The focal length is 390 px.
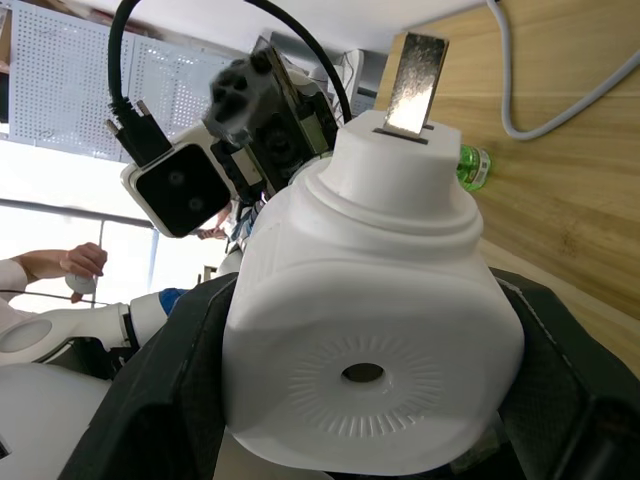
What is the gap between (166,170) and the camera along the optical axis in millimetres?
196

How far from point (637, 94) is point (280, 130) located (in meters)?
0.26

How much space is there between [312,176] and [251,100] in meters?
0.11

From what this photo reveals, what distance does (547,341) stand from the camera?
0.219 ft

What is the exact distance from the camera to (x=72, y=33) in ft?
3.89

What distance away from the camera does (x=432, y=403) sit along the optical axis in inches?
3.18

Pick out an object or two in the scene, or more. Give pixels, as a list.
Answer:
- white cable [507, 75]

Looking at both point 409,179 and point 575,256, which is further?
point 575,256

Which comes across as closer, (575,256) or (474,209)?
(474,209)

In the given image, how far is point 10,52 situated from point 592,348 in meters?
1.59

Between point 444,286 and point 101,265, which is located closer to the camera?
point 444,286

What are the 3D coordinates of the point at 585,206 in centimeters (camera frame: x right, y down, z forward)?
(20.0, -2.6, 29.1)

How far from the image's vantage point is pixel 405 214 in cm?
6.7

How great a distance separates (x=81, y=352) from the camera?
32.7cm

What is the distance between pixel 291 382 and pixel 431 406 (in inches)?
1.19

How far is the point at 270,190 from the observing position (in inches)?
7.67

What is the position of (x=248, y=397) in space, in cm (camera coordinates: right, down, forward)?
(-1.4, 3.1, 7.7)

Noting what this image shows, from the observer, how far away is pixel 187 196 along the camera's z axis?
202mm
